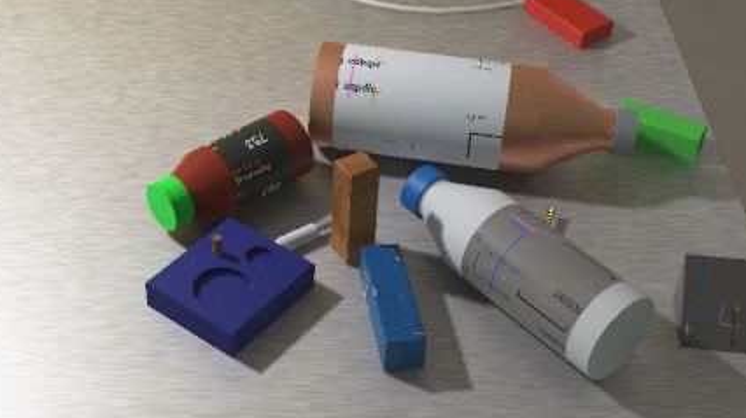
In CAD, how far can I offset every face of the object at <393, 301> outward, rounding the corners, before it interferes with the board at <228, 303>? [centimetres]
2.7 centimeters.
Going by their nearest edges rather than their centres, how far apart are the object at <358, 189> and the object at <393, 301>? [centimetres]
1.0 centimeters.
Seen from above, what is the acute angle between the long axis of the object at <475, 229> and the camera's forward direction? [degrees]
44 deg.
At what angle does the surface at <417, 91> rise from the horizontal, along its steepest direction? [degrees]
39 deg.
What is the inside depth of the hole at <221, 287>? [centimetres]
0.4 centimeters.
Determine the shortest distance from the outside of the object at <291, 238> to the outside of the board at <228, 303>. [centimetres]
0.4 centimeters.
